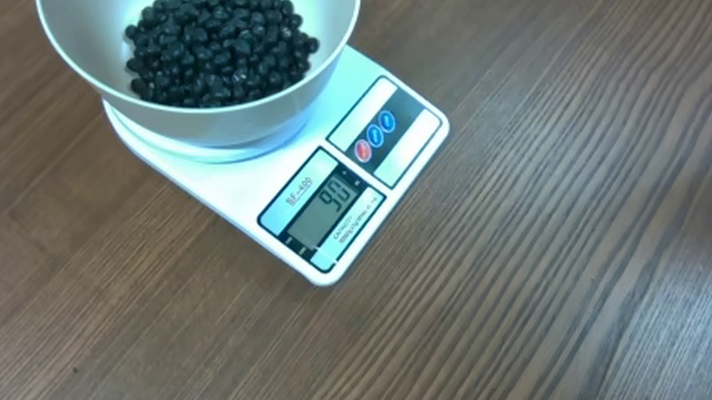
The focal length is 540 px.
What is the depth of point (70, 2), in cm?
28.7
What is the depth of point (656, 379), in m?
0.354
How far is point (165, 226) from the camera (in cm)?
34.4
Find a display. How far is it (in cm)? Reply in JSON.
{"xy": [336, 196], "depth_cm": 34.3}
